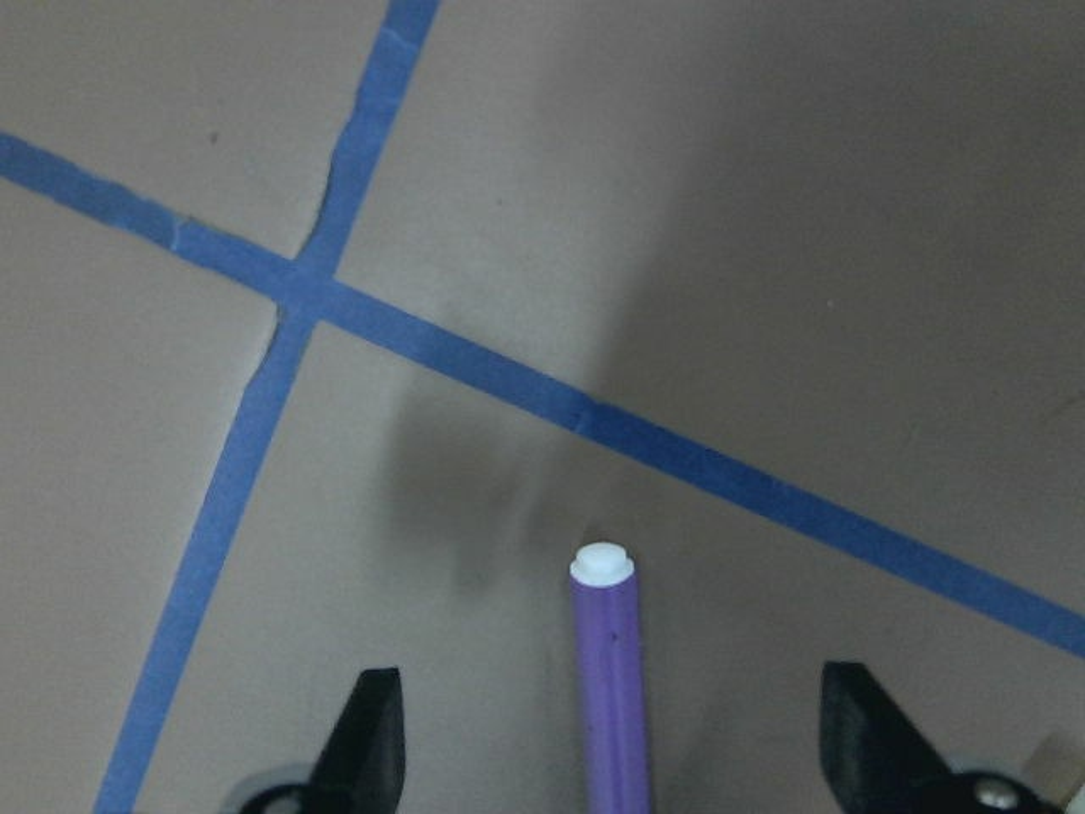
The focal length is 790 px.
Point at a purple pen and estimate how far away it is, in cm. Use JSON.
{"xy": [604, 580], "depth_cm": 18.1}
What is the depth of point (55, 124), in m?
0.175
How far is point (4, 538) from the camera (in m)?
0.197
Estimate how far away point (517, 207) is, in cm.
17.5
